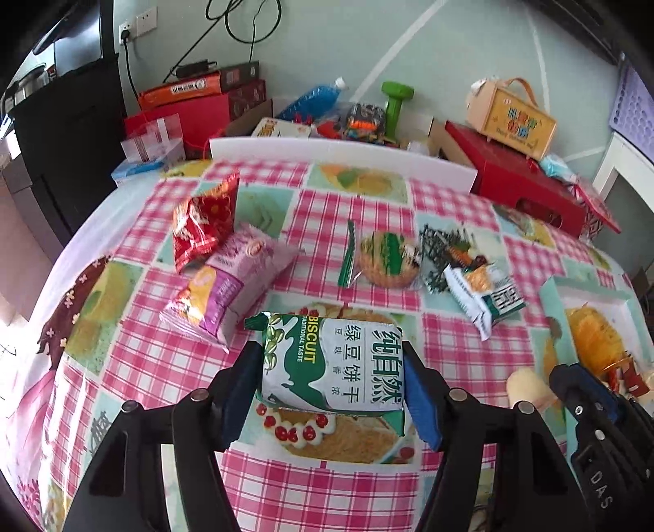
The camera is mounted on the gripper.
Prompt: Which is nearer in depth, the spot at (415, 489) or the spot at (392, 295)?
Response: the spot at (415, 489)

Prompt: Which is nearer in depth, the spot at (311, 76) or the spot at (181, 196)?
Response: the spot at (181, 196)

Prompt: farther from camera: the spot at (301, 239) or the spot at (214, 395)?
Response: the spot at (301, 239)

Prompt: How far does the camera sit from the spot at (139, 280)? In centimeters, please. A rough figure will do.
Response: approx. 19 cm

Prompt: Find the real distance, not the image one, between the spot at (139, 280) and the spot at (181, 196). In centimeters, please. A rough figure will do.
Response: approx. 11 cm

